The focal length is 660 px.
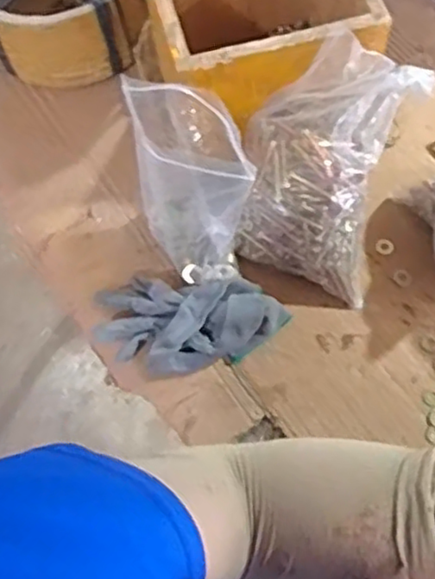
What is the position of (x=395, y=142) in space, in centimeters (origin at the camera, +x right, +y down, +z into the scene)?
(20.8, -17.2, 76.6)

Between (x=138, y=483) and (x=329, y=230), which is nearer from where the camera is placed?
(x=138, y=483)

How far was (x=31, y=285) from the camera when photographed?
1604mm

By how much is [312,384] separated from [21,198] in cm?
39.8

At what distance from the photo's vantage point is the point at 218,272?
665 mm

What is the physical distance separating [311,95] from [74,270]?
0.309 metres

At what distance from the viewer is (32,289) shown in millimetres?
1600

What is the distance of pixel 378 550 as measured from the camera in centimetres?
32.3

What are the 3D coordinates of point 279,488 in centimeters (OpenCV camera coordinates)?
(3.1, 10.1, 33.5)

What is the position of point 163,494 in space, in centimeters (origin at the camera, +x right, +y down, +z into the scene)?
(-2.4, 9.0, 28.9)

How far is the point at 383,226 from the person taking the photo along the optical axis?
0.726 metres

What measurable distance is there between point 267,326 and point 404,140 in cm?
29.5

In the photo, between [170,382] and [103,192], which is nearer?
[170,382]

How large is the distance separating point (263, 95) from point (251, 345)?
0.815 feet

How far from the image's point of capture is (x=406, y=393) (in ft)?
2.102

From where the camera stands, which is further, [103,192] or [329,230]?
[103,192]

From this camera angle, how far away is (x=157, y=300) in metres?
0.667

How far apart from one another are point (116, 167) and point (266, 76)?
226mm

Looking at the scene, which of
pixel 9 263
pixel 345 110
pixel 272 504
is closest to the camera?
pixel 272 504

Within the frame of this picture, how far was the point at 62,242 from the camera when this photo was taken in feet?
2.407

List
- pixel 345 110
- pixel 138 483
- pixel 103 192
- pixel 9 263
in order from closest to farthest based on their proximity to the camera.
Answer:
pixel 138 483 → pixel 345 110 → pixel 103 192 → pixel 9 263

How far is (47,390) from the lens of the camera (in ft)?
5.050

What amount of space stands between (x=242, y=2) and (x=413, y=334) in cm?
42.9
